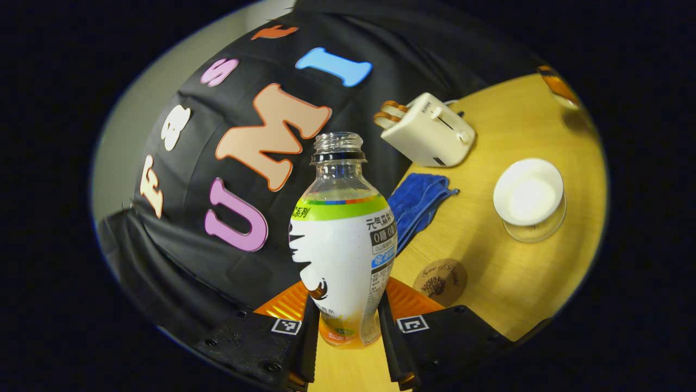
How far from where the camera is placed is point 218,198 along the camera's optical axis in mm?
544

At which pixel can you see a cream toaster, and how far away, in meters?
[429, 136], 0.290 meters

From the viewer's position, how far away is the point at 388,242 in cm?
7.8

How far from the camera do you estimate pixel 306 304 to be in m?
0.087

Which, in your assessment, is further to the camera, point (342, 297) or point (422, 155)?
point (422, 155)

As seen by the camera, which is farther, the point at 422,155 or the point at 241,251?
the point at 241,251

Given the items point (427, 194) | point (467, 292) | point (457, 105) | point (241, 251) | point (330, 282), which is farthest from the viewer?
point (241, 251)

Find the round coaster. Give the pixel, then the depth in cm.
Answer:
(440, 281), 18.9 cm

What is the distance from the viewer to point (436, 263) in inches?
8.62

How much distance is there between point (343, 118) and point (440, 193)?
442 millimetres

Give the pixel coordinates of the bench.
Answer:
[505, 272]

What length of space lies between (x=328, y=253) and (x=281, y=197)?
55.6cm

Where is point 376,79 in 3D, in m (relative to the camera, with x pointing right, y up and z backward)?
(0.105, 0.513, -0.501)

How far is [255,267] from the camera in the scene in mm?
584

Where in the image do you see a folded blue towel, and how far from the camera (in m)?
[418, 204], 0.338 m

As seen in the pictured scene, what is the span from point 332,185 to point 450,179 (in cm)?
32.8

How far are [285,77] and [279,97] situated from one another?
117 mm

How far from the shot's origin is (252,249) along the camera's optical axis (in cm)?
59.2

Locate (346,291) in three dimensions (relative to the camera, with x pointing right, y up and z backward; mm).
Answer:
(-1, -51, -75)

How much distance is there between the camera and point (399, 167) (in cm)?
59.1

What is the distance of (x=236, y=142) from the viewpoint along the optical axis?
1.665 ft

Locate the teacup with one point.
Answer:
(528, 193)

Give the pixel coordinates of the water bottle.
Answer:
(343,239)
